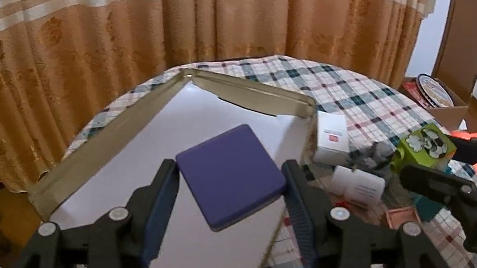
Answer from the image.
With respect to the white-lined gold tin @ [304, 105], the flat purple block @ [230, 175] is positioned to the left in the frame.
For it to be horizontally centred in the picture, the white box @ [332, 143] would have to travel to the left.
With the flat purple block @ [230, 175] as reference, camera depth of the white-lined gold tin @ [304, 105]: farther.
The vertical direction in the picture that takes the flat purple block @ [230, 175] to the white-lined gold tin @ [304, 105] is up.
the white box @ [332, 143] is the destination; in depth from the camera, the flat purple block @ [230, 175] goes farther
